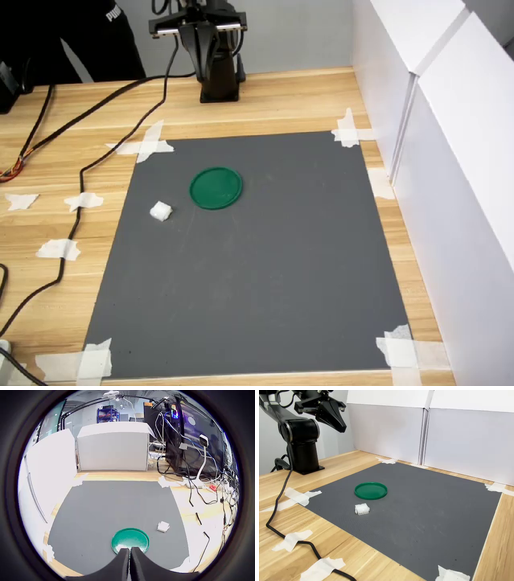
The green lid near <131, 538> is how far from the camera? 23.5 cm or so.
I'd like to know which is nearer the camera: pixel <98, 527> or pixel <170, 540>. It's pixel <170, 540>.
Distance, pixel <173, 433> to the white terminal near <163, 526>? roughly 42.6 cm
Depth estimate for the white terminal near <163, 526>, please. Its depth is about 25.3 cm.
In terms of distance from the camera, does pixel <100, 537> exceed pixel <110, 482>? no
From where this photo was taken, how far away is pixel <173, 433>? It's roughly 43.0 cm from the lens.
